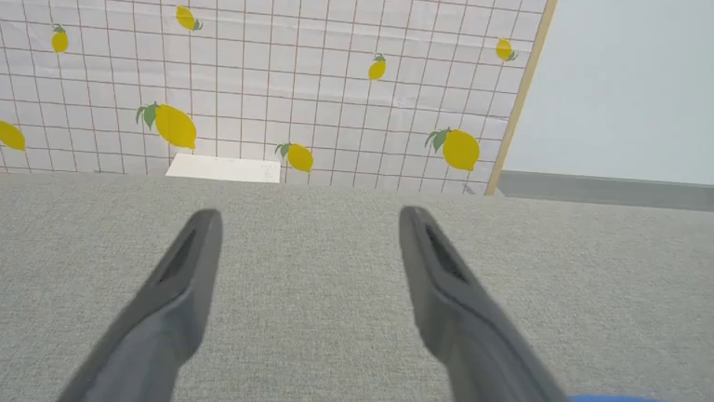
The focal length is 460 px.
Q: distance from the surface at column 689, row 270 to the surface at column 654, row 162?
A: ~93.3cm
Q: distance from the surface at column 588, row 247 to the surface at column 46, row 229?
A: ~41.3cm
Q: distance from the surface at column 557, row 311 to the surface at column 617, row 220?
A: ~19.1cm
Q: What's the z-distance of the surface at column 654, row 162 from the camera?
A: ~119.4cm
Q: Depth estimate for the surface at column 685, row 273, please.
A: ~38.4cm
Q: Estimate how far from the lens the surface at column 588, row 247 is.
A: ~39.3cm
